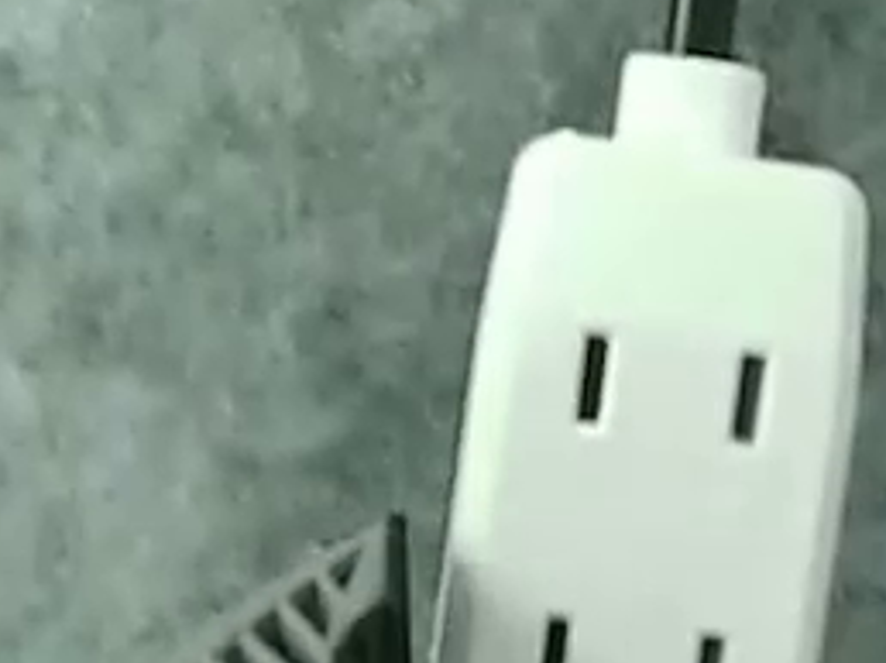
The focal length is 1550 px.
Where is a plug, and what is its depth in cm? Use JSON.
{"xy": [664, 358], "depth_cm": 11.9}
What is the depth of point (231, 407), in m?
0.135
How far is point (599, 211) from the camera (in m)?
0.119
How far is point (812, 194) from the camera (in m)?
0.121
